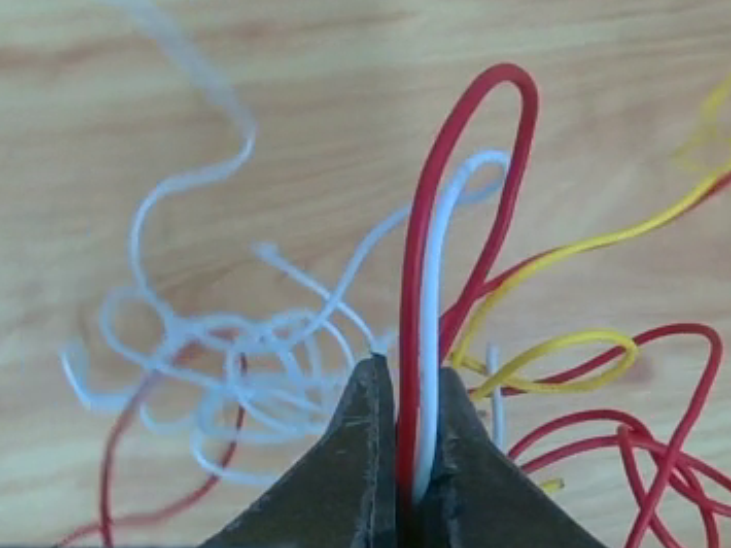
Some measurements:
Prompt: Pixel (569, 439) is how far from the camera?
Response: 32.5 cm.

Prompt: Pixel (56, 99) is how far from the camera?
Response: 28.7 cm.

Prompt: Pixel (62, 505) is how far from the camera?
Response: 29.7 cm.

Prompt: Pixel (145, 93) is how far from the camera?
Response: 29.1 cm.

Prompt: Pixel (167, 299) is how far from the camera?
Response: 29.7 cm.

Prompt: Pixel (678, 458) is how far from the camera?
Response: 33.3 cm.

